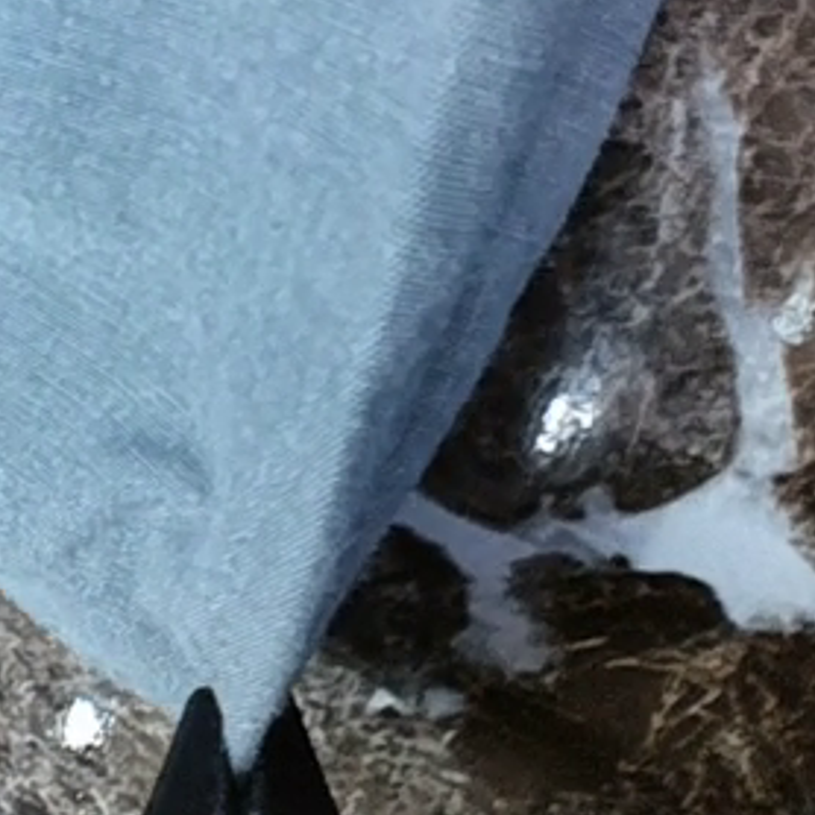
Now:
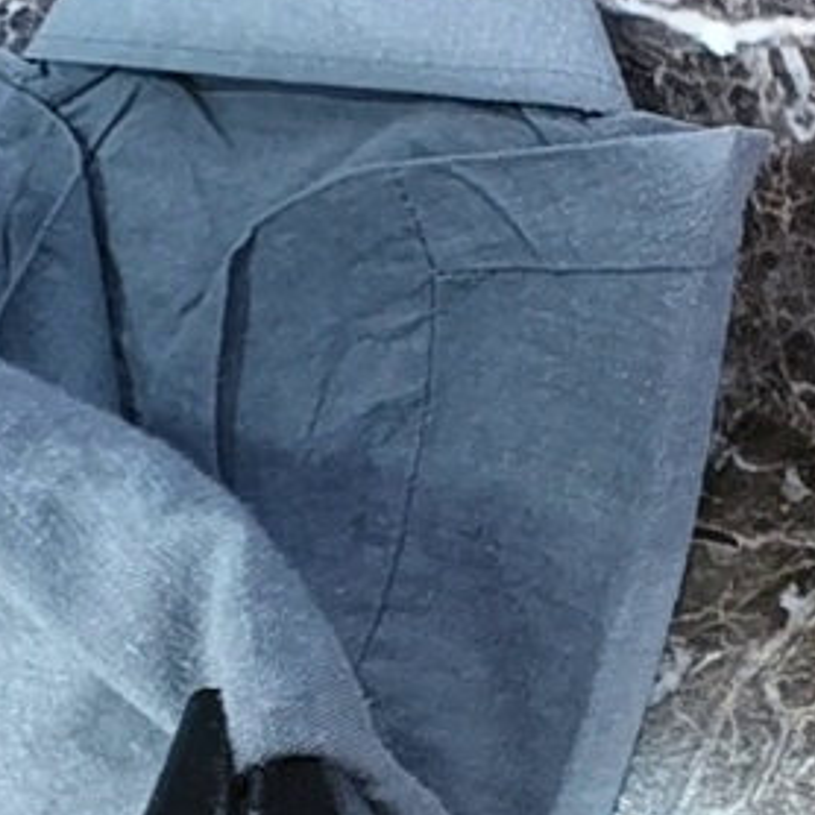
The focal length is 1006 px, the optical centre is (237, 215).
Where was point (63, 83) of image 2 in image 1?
out of view
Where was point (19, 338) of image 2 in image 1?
out of view
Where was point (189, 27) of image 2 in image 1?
out of view
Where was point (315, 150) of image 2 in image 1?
out of view
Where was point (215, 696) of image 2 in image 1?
on the gripper
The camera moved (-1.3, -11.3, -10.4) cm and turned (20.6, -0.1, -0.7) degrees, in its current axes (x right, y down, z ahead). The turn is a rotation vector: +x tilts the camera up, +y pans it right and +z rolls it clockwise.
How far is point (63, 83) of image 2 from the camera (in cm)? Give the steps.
Match in image 1: out of view, so can't triangulate
Estimated depth ≈ 27.7 cm
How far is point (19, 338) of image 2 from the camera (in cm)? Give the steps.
Match in image 1: out of view, so can't triangulate
Estimated depth ≈ 26.3 cm
